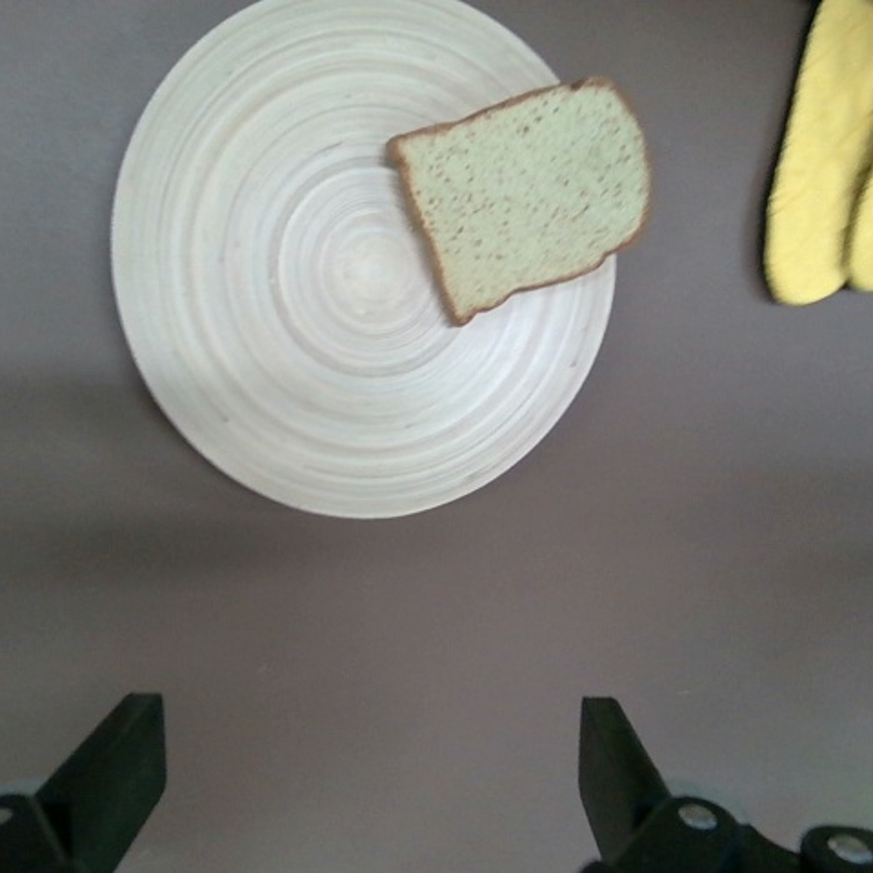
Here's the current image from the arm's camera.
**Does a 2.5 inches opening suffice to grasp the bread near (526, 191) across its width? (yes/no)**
No.

